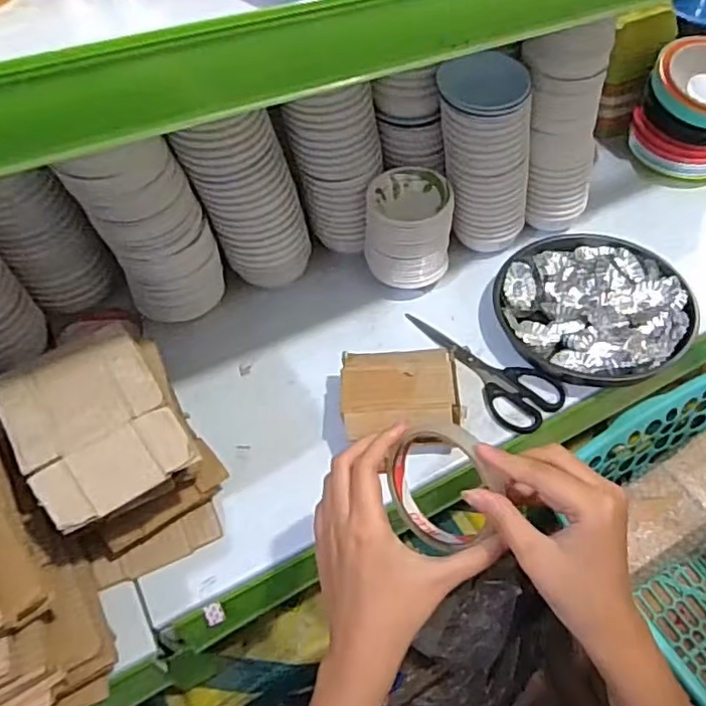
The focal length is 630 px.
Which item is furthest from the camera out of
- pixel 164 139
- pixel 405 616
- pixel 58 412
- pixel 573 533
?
pixel 164 139

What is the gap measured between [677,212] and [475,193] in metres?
0.28

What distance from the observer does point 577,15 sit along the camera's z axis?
430 mm

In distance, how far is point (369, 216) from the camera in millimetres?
673

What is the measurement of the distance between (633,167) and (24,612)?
82.9 cm

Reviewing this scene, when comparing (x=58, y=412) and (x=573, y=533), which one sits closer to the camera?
(x=573, y=533)

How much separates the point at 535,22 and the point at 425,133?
254 millimetres

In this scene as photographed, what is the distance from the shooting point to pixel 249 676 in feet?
2.00

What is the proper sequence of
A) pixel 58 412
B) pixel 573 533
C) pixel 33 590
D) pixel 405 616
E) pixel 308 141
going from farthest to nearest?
pixel 308 141 → pixel 58 412 → pixel 33 590 → pixel 405 616 → pixel 573 533

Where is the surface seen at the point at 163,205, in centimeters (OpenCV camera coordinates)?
(-15.3, -12.6, 61.2)

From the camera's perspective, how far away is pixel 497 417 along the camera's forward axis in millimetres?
596

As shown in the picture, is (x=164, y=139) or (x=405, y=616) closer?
(x=405, y=616)

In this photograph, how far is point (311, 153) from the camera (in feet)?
2.22

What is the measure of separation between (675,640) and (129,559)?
55.7 cm

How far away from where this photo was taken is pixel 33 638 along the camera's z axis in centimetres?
43.7

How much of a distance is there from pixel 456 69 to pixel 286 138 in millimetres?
182

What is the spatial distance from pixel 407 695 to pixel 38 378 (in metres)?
0.74

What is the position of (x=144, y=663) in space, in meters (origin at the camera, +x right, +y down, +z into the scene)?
(-0.147, 0.235, 0.506)

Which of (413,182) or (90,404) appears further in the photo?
(413,182)

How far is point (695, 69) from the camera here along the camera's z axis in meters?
0.73

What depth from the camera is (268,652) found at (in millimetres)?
618

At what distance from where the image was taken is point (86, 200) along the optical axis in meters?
0.59

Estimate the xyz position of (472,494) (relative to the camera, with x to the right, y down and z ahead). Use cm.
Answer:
(7.5, 8.6, 36.6)
